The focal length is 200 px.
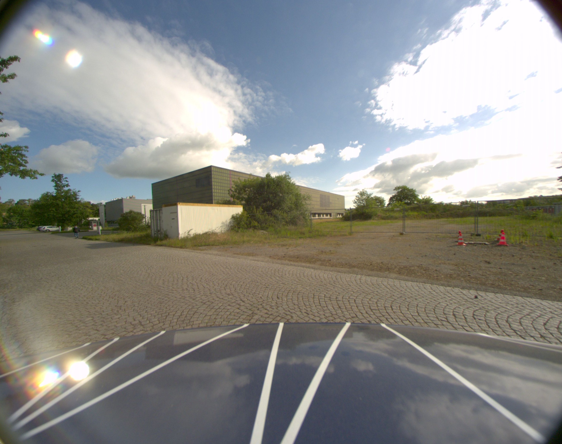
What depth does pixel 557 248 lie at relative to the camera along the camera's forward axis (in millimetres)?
7511

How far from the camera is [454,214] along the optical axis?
52886mm

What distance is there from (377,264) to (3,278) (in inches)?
490

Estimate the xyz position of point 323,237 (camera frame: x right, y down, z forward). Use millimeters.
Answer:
(3001, 948, 14365)

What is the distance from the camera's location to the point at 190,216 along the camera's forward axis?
14.5 meters

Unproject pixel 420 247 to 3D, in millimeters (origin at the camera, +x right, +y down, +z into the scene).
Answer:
(6374, 1095, 9105)

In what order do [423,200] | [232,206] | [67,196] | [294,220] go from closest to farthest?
[232,206], [294,220], [67,196], [423,200]

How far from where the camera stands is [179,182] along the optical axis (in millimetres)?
38251

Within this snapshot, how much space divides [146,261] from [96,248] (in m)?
8.35

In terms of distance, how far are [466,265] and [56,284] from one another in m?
12.2

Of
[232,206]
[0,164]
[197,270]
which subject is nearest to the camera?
[197,270]

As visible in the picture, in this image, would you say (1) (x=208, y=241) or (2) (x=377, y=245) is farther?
(1) (x=208, y=241)

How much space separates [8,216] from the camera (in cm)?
2458

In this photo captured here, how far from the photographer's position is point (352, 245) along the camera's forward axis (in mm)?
10539

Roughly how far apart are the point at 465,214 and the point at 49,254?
7525 cm

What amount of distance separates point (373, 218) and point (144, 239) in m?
46.9

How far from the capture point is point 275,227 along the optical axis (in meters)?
18.6

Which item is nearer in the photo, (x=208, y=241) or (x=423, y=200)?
(x=208, y=241)

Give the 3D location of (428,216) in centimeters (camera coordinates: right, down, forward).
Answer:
(3847, -208, 5182)

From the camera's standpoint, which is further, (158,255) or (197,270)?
(158,255)

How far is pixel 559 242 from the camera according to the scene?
879 cm

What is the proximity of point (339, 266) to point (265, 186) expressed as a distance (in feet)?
55.0

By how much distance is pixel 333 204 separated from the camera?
247 ft
